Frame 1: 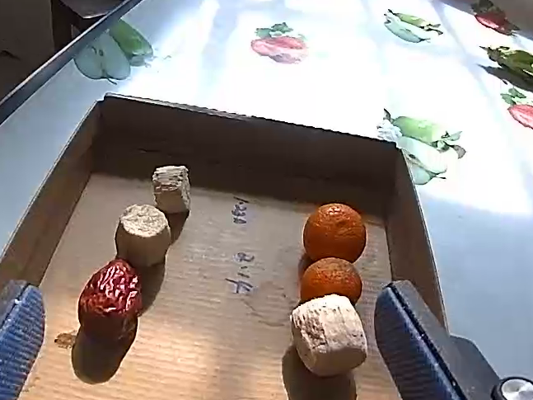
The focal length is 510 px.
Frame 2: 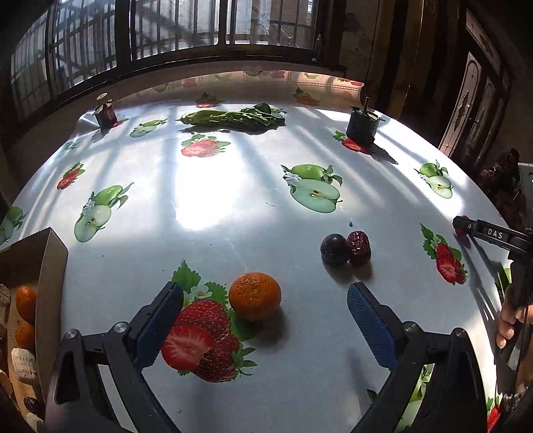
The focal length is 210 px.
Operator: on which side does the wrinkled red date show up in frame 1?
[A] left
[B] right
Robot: A
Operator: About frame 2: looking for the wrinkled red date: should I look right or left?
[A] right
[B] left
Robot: A
